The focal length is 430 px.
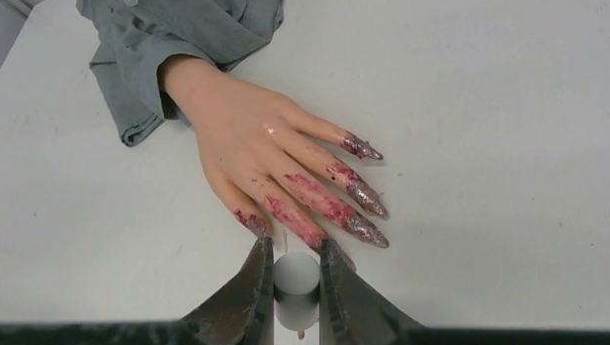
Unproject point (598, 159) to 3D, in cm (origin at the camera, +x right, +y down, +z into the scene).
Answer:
(15.1, -0.7, 21.8)

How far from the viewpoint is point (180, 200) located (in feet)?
1.16

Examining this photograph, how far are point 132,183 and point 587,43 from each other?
36.5cm

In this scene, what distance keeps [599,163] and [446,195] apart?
0.08 meters

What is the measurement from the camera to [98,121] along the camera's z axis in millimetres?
477

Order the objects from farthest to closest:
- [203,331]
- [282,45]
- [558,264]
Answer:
1. [282,45]
2. [558,264]
3. [203,331]

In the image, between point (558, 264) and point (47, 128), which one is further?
point (47, 128)

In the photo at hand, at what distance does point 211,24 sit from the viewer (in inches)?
14.34

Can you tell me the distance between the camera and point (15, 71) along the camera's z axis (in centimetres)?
67.6

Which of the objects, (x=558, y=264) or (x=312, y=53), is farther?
(x=312, y=53)

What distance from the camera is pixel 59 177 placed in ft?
1.52

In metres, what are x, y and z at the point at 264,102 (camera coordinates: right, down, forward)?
(-0.028, -0.047, 0.294)

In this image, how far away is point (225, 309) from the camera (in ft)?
0.27

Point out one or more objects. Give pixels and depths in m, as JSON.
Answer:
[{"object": "white brush cap", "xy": [296, 275], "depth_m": 0.129}, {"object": "grey sleeve", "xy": [172, 16], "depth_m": 0.347}, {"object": "nails", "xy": [367, 200], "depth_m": 0.255}]

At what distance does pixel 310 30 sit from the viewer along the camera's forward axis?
0.38m

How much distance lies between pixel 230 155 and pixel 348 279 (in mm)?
200

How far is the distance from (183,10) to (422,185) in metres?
0.24

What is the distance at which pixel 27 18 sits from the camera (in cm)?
79.9
